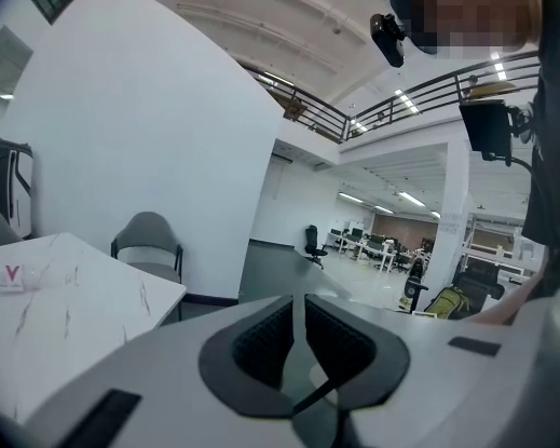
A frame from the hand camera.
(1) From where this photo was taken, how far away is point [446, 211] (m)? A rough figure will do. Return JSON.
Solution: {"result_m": 1.2}
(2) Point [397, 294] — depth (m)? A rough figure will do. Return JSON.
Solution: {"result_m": 2.7}
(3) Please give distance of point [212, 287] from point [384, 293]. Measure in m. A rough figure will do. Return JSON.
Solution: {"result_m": 3.1}
